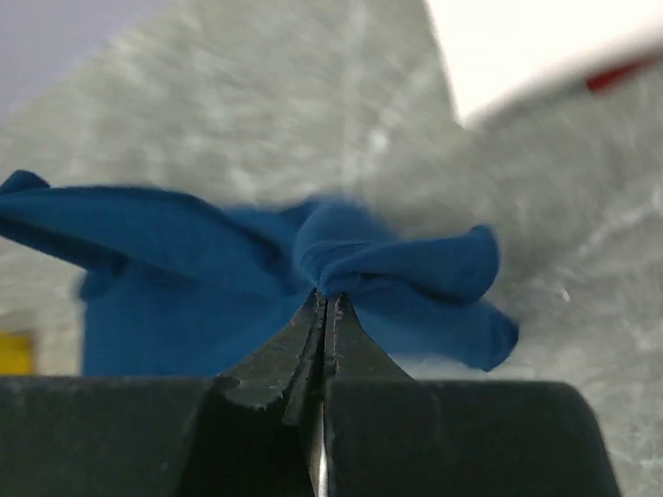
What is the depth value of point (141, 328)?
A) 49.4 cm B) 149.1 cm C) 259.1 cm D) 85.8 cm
A) 49.4 cm
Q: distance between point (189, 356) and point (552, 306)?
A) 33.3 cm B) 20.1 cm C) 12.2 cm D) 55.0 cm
A) 33.3 cm
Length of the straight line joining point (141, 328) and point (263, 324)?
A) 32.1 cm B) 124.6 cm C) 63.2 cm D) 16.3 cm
D) 16.3 cm
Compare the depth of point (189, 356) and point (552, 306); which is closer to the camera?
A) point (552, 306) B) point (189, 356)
A) point (552, 306)
